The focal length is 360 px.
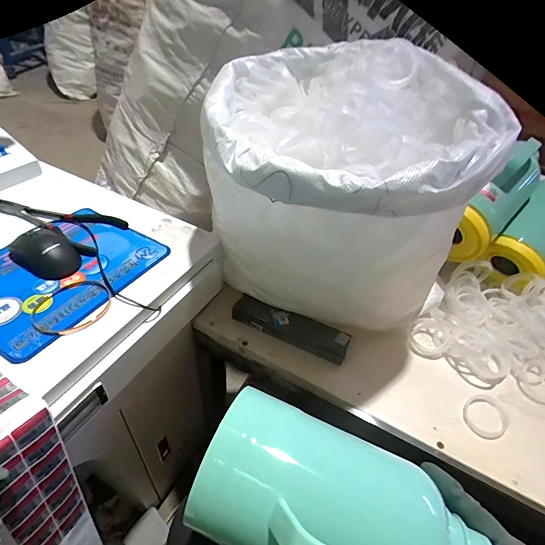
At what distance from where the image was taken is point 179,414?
2.530 feet

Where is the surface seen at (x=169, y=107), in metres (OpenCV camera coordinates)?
(-0.237, -0.380, 0.823)

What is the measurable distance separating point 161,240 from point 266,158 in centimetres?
28.7

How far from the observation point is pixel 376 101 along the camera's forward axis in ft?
1.339

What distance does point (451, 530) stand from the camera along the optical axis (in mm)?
306

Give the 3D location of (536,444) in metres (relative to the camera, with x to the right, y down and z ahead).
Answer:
(0.384, 0.250, 0.519)

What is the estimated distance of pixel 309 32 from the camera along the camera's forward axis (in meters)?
0.684

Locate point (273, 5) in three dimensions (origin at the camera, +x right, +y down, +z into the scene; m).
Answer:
(0.001, -0.497, 0.664)

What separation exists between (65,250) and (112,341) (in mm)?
174

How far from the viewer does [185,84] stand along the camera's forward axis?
0.779 m

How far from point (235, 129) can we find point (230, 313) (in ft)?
1.018

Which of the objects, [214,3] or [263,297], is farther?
[214,3]

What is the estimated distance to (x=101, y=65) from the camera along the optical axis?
2.099 m

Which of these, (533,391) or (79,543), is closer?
(79,543)

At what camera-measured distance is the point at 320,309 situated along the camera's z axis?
0.545 metres

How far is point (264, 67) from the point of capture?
0.536 meters

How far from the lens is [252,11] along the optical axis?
0.689 m

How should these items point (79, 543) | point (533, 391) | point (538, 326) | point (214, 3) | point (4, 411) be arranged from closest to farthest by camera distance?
point (4, 411)
point (79, 543)
point (533, 391)
point (538, 326)
point (214, 3)

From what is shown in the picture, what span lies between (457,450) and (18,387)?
55.0cm

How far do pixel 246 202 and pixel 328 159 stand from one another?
10.8cm

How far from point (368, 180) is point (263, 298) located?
288 mm

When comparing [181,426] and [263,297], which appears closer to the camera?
[263,297]

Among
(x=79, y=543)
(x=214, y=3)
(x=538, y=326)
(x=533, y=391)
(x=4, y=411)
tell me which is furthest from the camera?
(x=214, y=3)
